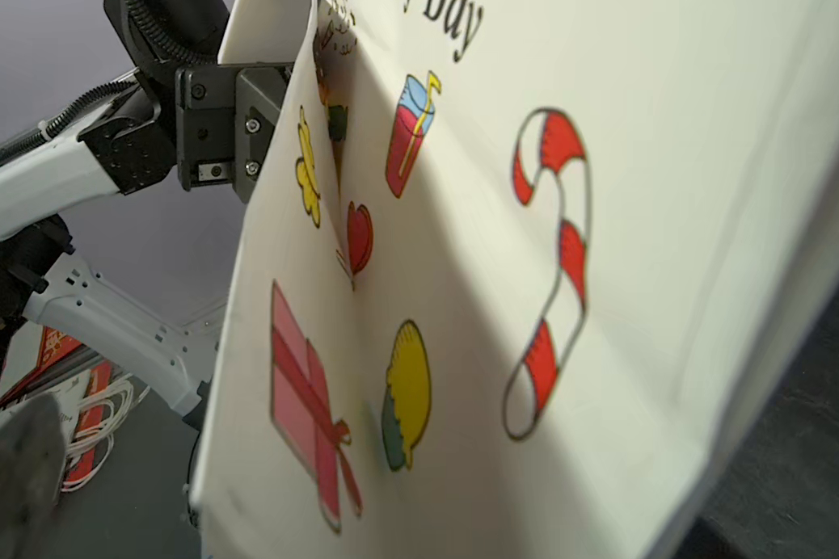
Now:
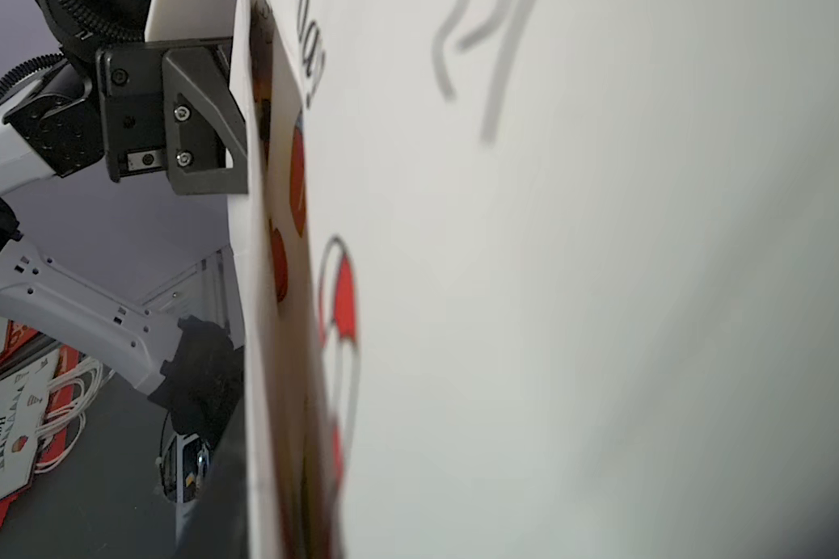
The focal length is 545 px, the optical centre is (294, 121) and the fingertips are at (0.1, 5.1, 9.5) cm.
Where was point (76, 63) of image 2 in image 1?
[149, 86]
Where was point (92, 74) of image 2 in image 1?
[167, 94]
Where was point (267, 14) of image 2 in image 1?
[345, 29]
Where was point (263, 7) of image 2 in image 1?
[341, 24]
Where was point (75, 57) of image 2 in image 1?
[150, 80]
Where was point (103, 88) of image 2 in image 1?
[181, 102]
